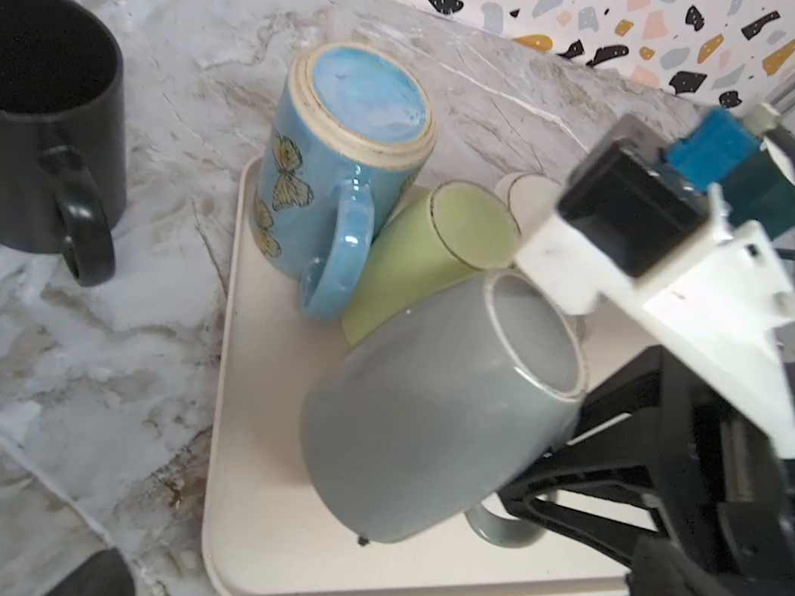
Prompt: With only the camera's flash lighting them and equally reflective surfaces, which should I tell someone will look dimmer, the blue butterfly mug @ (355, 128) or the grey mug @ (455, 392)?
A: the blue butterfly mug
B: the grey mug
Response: A

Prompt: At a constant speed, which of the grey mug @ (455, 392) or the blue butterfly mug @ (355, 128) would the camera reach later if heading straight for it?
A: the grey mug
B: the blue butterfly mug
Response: B

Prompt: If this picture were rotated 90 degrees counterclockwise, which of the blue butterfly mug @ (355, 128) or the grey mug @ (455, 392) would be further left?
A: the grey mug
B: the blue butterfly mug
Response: B

